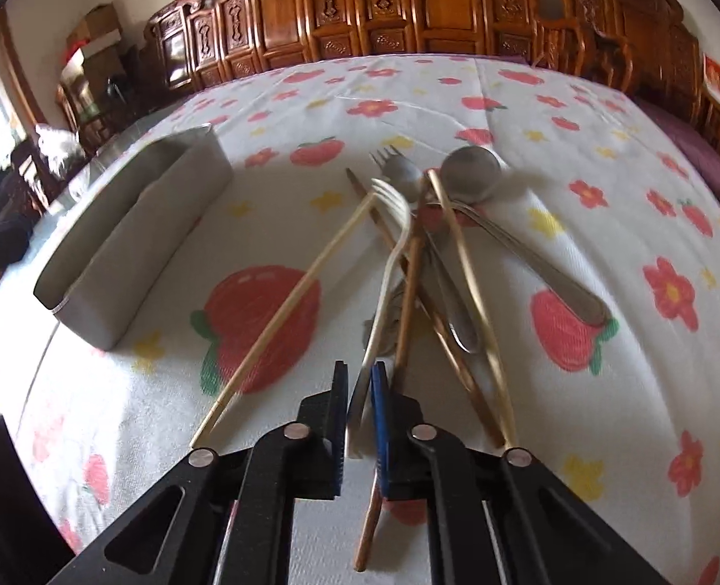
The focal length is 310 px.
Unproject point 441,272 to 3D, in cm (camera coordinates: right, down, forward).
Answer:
(4.1, -1.0, 15.1)

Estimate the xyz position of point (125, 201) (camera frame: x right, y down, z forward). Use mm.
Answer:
(-246, -97, 243)

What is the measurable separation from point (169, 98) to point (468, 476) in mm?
2061

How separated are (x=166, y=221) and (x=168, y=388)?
12.4cm

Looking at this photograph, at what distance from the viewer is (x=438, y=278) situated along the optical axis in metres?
0.152

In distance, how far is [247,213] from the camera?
0.217 metres

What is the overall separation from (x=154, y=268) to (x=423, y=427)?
0.209m

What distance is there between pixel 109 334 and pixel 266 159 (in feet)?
0.679

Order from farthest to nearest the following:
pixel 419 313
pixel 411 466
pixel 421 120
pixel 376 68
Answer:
pixel 376 68, pixel 421 120, pixel 419 313, pixel 411 466

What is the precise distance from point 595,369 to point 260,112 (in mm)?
456

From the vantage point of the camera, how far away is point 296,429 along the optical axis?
78mm

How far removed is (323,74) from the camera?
44.1 centimetres

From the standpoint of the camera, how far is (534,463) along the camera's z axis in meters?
0.062

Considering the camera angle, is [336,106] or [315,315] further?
[336,106]

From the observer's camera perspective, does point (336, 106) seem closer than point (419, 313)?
No

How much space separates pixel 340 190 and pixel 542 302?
6.04 inches

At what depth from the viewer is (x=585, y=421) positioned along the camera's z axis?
99 mm

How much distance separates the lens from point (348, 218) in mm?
193

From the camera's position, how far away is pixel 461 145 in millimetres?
230

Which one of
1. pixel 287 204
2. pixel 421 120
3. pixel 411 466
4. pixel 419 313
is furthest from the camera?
pixel 421 120

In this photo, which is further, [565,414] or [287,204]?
[287,204]

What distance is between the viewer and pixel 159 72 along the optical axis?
1169 millimetres

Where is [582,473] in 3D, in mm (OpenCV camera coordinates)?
(94, 76, 87)
